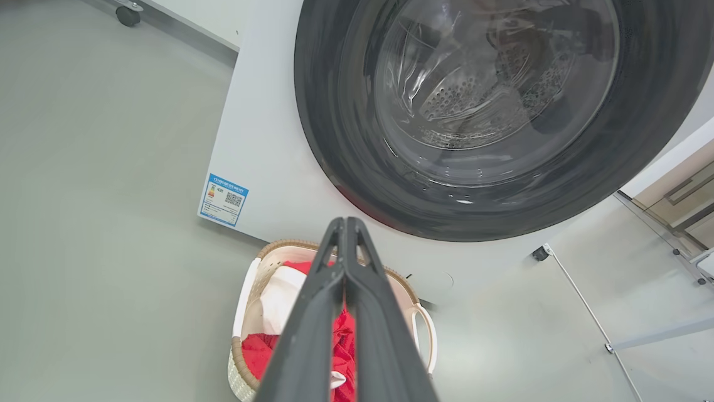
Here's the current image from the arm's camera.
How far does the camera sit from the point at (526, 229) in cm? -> approx. 51.8 centimeters
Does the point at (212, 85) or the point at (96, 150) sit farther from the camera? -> the point at (212, 85)
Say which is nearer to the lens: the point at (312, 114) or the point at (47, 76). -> the point at (312, 114)
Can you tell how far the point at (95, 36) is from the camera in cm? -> approx. 88.9 centimeters
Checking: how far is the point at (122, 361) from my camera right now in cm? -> approx. 41.0 centimeters
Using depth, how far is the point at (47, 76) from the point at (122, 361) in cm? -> approx. 73.8 centimeters
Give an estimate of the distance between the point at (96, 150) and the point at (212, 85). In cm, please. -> approx. 48.0 centimeters
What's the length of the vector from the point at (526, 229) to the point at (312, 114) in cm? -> approx. 39.3 centimeters
